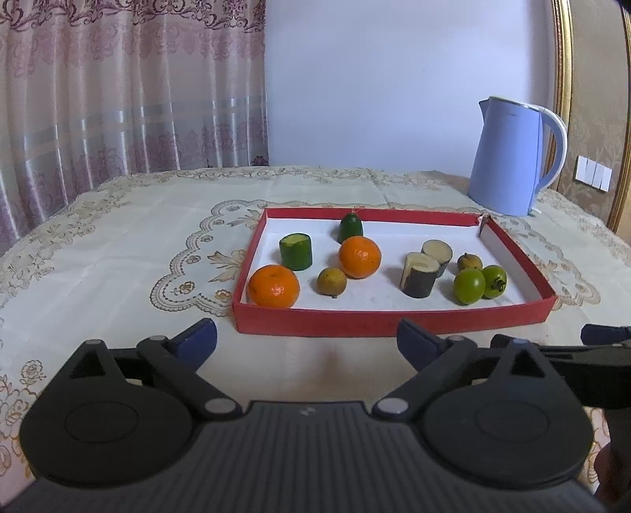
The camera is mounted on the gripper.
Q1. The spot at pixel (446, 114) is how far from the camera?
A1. Approximately 37.6 inches

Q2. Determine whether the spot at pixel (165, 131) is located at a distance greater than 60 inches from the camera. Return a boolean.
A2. False

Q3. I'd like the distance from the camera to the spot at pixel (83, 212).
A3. Approximately 18.2 inches

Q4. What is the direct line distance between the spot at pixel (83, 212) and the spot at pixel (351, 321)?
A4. Approximately 22.0 inches

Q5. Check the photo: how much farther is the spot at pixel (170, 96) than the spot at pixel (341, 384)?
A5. Approximately 24.6 inches

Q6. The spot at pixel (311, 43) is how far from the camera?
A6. Approximately 40.2 inches

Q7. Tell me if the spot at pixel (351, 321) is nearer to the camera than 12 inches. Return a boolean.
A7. True

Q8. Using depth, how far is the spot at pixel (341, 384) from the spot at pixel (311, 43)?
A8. Approximately 50.1 inches

